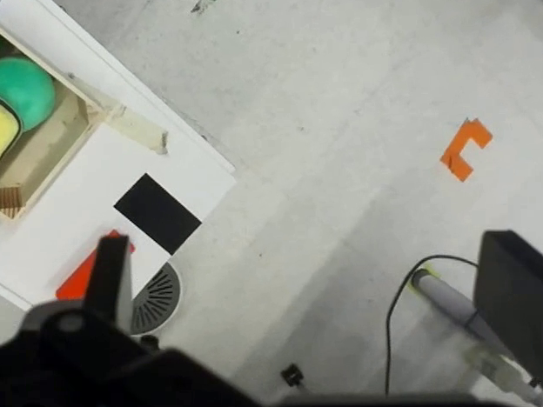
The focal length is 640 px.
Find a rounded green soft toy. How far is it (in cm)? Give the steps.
Position in the image: (13, 77)
Endpoints: (7, 103), (42, 69)
Size in the image = sqrt((42 - 7)^2 + (103 - 69)^2) = 49 px
Actual size: about 4.1 cm
Distance from the camera = focal length * actual size / size in the image = 640 * 4.1 / 49 = 53.6 cm
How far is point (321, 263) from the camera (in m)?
1.656
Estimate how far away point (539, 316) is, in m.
0.135
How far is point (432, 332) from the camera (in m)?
1.835
